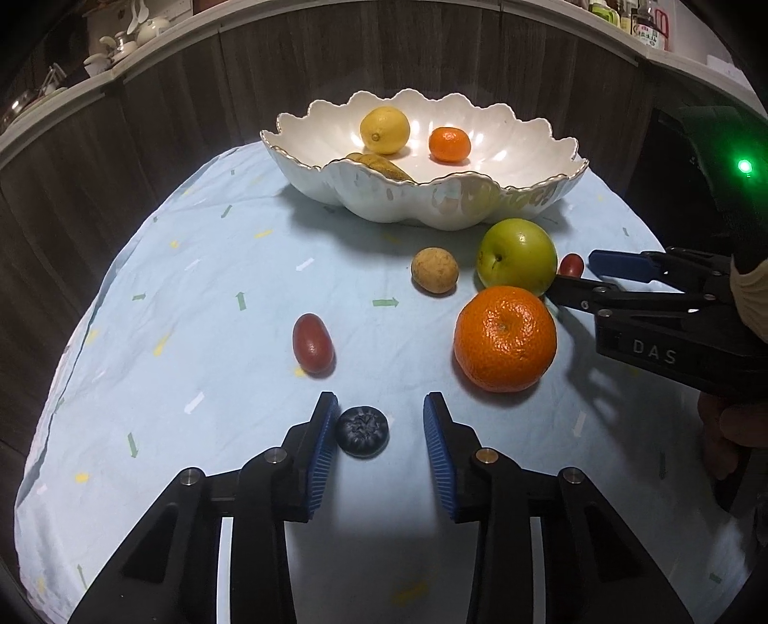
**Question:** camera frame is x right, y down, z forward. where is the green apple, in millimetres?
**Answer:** 69, -37, 136

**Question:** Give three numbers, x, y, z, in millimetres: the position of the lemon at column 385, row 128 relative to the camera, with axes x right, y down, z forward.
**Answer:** 5, -194, 243

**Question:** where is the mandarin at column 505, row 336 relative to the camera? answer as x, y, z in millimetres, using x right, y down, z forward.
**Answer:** 49, 4, 108

